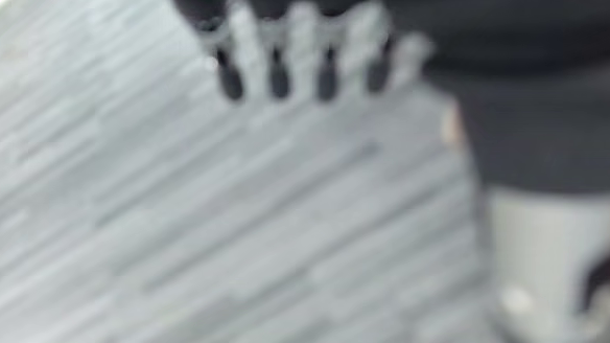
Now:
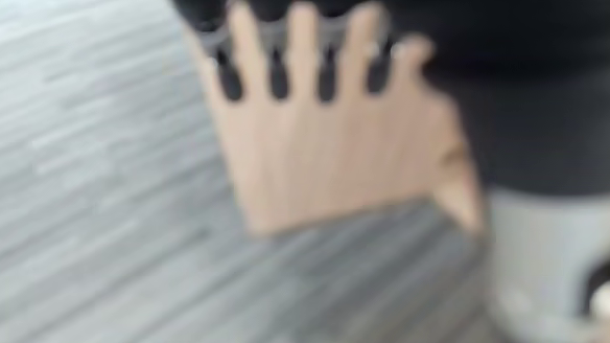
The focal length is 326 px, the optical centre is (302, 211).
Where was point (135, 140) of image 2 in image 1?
hidden
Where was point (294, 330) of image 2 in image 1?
hidden
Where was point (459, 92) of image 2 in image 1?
on the gripper
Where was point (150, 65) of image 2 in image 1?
out of view
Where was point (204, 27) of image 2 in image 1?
on the gripper
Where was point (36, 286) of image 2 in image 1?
[201, 200]
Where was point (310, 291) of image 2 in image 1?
hidden
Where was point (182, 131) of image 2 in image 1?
hidden
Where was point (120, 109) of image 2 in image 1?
hidden
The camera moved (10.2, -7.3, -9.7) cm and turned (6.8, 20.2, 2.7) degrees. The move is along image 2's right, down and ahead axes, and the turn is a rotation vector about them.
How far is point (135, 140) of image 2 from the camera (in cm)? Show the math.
In image 1: hidden, so can't triangulate
Depth by eye ≈ 73.4 cm
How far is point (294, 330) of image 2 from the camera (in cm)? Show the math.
In image 1: hidden, so can't triangulate
Depth by eye ≈ 50.0 cm
